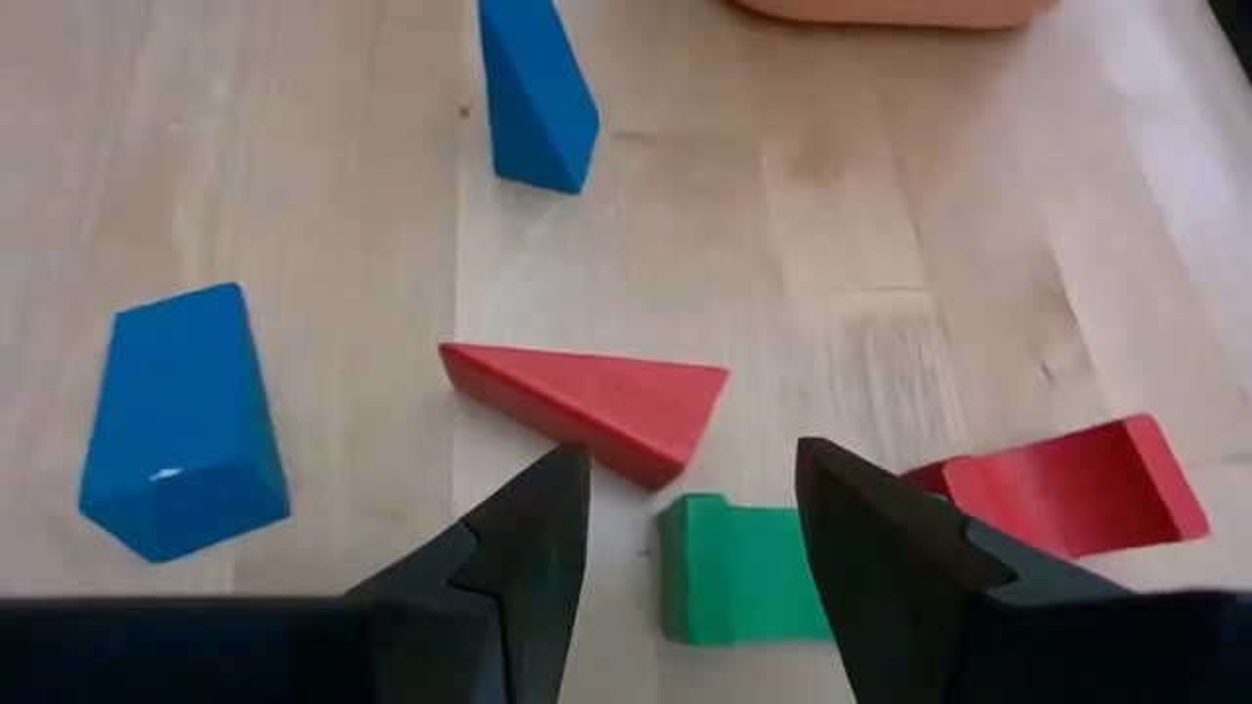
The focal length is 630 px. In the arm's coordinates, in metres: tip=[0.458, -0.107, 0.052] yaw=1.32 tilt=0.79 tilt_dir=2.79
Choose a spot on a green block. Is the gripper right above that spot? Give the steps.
Green block: pixel (734, 572)
Spot straight below the gripper: (649, 516)
Error right in the image ≈ 0.017 m
Error up in the image ≈ -0.014 m
Image right, in the arm's axes = (cos(yaw), sin(yaw)) = (cos(1.32), sin(1.32)) = (0.248, 0.969)
Image up, in the arm's axes = (-sin(yaw), cos(yaw)) = (-0.969, 0.248)
Move = error right * image right + error up * image up = 0.017 * (0.248, 0.969) + (-0.014) * (-0.969, 0.248) = (0.018, 0.013) m
New position = tip + move = (0.458, -0.107) + (0.018, 0.013) = (0.476, -0.094) m
Length of the move = sqrt(0.018^2 + 0.013^2) = 0.022 m
Lined up (within 0.02 m)? 0.022 >= 0.02, so no
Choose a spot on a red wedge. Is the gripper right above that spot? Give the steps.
Red wedge: pixel (587, 403)
Spot straight below the gripper: (649, 516)
Error right in the image ≈ -0.017 m
Error up in the image ≈ 0.017 m
Image right, in the arm's axes = (cos(yaw), sin(yaw)) = (cos(1.32), sin(1.32)) = (0.248, 0.969)
Image up, in the arm's axes = (-sin(yaw), cos(yaw)) = (-0.969, 0.248)
Move = error right * image right + error up * image up = -0.017 * (0.248, 0.969) + 0.017 * (-0.969, 0.248) = (-0.021, -0.012) m
New position = tip + move = (0.458, -0.107) + (-0.021, -0.012) = (0.437, -0.119) m
Length of the move = sqrt((-0.021)^2 + (-0.012)^2) = 0.024 m
Lined up (within 0.02 m)? 0.024 >= 0.02, so no
